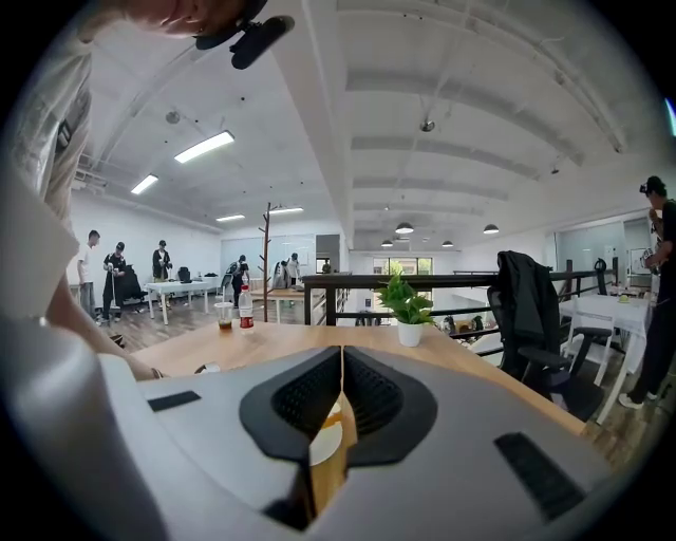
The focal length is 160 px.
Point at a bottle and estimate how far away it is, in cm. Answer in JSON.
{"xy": [245, 299], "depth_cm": 64.0}
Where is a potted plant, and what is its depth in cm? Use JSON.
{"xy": [399, 297], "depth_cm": 60.7}
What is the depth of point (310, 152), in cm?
313.8
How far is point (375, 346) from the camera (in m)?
0.599
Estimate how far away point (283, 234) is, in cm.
591.5
